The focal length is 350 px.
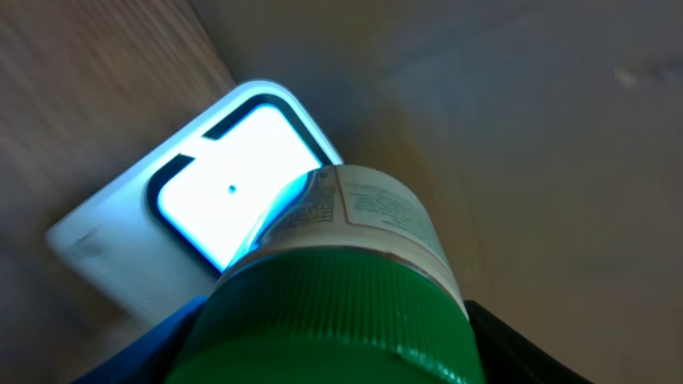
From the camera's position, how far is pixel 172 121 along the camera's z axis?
226 millimetres

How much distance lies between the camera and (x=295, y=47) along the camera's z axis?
0.225 m

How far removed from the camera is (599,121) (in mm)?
152

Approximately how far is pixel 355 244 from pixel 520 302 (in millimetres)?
199

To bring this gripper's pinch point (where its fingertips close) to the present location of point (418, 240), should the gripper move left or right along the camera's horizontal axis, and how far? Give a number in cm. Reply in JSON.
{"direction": "right", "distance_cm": 2.0}

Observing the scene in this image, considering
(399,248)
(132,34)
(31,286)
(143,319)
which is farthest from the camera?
(132,34)

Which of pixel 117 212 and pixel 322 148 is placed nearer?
pixel 117 212

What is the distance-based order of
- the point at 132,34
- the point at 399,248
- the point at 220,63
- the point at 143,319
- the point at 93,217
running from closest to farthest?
the point at 399,248 < the point at 93,217 < the point at 143,319 < the point at 132,34 < the point at 220,63

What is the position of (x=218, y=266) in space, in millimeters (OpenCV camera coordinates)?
(-56, 35, 162)

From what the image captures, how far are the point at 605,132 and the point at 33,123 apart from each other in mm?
277

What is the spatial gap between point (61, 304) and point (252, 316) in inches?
6.57

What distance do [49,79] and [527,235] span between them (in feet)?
0.915

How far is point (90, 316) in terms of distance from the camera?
17.7cm

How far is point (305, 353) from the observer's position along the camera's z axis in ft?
0.189

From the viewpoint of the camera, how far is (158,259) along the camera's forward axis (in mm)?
153

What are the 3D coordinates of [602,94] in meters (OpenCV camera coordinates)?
(0.113, -0.041, 0.147)

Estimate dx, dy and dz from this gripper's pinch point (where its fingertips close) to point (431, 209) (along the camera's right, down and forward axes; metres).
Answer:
(0.062, -0.022, 0.134)

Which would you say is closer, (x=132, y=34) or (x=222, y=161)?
(x=222, y=161)

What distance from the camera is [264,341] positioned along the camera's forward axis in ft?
0.189

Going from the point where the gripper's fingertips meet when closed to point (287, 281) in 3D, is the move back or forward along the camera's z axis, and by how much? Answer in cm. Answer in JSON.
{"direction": "back", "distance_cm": 2.7}

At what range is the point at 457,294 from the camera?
83mm

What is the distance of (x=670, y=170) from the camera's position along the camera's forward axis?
0.482 ft

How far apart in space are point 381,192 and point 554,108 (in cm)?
11.2

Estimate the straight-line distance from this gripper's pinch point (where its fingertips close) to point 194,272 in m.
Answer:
0.091

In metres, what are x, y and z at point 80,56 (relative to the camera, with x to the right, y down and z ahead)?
(-0.148, -0.077, 0.197)

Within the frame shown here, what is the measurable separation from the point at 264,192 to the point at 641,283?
0.199 metres

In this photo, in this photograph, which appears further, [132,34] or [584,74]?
[132,34]
